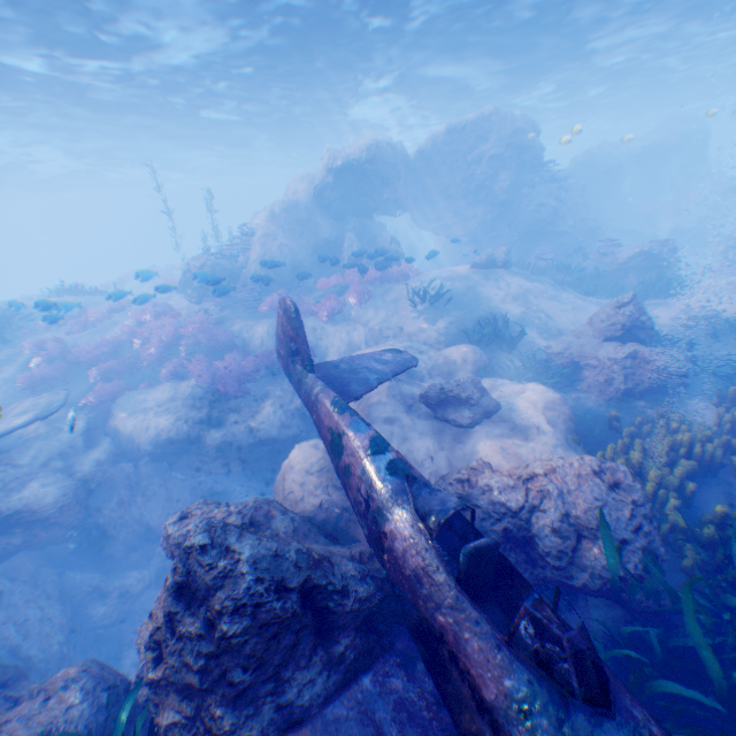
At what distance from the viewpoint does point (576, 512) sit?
16.3 ft

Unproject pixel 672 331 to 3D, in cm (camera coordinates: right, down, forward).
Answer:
(1073, -128, 1298)

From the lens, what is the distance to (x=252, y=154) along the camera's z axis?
41281 millimetres

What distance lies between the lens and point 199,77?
19578 millimetres

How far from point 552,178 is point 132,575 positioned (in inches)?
1119

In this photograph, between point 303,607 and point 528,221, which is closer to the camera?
point 303,607

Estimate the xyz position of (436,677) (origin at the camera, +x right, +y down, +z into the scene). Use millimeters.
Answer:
(672, 3045, 3615)

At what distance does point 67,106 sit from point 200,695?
1197 inches

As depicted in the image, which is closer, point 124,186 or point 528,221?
point 528,221

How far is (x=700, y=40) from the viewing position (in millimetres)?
21969

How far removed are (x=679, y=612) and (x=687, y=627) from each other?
47.5 inches

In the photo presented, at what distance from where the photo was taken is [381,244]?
800 inches

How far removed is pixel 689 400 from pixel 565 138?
17.6m

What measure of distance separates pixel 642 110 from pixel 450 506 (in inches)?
2176

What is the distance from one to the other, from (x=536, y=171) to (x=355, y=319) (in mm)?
15829

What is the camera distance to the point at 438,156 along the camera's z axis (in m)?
21.7

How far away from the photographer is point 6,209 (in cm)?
6706

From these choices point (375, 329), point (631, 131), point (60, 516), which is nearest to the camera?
point (60, 516)

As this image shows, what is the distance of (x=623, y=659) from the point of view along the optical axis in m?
4.25

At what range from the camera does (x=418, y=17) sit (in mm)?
15906

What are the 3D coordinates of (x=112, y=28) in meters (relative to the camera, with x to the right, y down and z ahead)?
(-9.91, -13.16, 14.25)

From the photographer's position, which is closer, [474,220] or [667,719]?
[667,719]

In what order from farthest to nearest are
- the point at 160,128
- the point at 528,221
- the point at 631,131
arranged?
the point at 631,131 > the point at 160,128 > the point at 528,221
